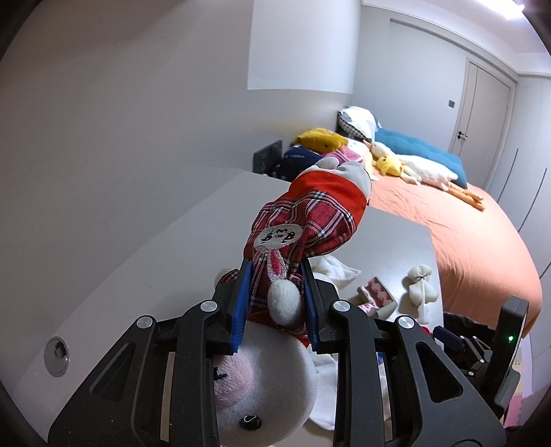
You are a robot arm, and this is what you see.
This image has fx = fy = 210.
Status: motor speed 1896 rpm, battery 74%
how much deeper in the frame is the point at (437,247) than the stuffed rabbit located at (303,227) Looks like 66.6cm.
What's the z-distance of the point at (222,94) from the camera? Its depth is about 36.4cm.
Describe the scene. A black gripper with blue inner pads is holding a soft plaid item above a grey table with several small things on it. Behind the table is a bed with an orange cover, piled with pillows and soft toys. A closed door is visible at the back right of the room.
distance from the stuffed rabbit located at (303,227) to the point at (165,358)? Estimated: 10.0cm.
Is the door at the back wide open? No, the door at the back is closed.
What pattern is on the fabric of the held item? It has a plaid pattern, mostly red and dark.
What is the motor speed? The motor speed is 1896 rpm.
